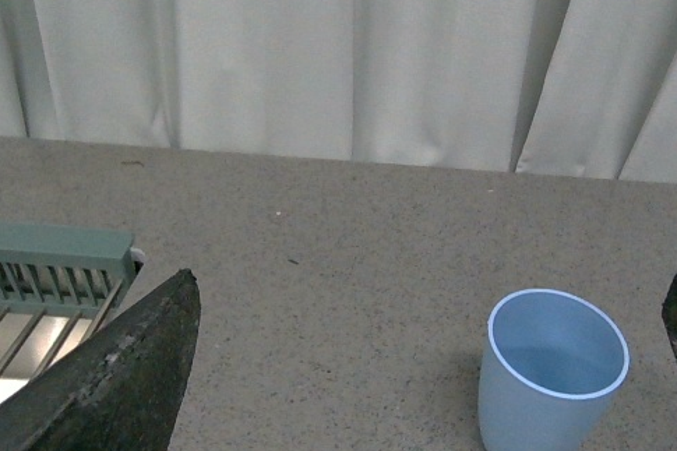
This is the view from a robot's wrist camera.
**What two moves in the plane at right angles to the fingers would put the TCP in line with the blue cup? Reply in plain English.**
0.108 meters right and 0.208 meters down, roughly.

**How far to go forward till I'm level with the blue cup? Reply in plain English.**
Estimated 0.182 meters.

